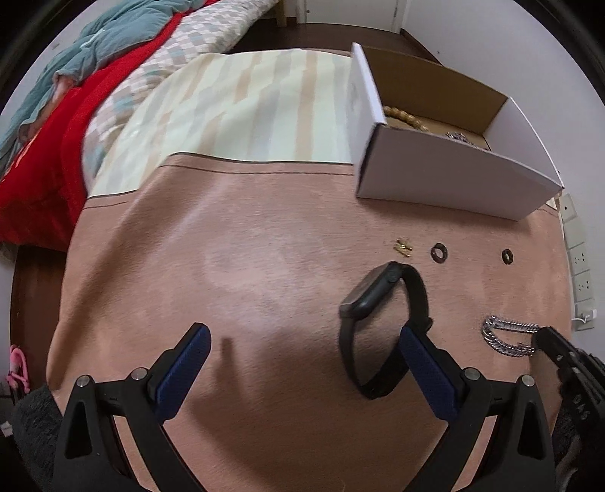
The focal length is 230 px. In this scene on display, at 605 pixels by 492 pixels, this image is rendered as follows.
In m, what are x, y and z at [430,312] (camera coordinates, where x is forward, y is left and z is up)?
(0.134, -0.083, -0.037)

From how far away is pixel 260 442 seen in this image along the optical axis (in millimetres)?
110

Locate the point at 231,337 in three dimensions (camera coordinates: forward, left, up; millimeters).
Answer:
(131, 44, -49)

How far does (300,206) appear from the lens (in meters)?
0.158

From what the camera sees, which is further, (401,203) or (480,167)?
(401,203)

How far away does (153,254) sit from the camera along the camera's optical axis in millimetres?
144

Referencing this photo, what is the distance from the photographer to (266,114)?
176 millimetres

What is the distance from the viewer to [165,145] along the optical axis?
0.579ft

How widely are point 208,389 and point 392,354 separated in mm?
117

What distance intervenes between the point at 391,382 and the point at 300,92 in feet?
0.830

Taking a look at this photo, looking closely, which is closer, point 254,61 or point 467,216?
point 467,216

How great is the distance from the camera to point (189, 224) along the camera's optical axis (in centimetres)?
15.2

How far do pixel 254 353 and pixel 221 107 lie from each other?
0.225 meters

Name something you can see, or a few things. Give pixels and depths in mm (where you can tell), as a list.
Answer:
- striped cloth (235, 102)
- black smartwatch (382, 322): 134 mm
- beaded bracelet (405, 117)

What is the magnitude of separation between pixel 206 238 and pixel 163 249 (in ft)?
0.116

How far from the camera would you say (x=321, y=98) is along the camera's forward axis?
0.626 feet

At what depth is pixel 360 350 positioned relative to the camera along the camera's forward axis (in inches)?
5.07

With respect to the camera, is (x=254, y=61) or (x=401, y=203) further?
(x=254, y=61)
